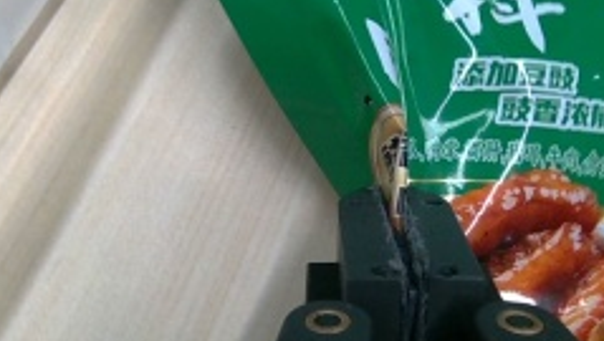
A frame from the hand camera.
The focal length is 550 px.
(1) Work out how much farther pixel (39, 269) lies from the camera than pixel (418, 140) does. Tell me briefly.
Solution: Pixel (39, 269) is more remote from the camera than pixel (418, 140) by 2.0 centimetres.
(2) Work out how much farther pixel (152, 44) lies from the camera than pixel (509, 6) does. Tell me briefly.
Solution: Pixel (152, 44) is more remote from the camera than pixel (509, 6) by 3.4 centimetres.
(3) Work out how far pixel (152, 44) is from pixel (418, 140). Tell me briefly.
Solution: The vector from pixel (152, 44) to pixel (418, 140) has a length of 7.9 centimetres.
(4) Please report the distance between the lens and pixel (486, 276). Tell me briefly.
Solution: In camera coordinates, pixel (486, 276) has a depth of 7.7 centimetres.
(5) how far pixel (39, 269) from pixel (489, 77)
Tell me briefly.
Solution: As the crow flies, pixel (39, 269) to pixel (489, 77) is 9.8 centimetres.
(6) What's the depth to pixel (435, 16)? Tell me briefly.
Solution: The distance between the lens and pixel (435, 16) is 10.3 centimetres.
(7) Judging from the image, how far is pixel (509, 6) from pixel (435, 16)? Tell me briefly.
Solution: distance from pixel (509, 6) to pixel (435, 16) is roughly 1.7 centimetres
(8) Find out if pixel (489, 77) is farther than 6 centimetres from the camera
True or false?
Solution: true
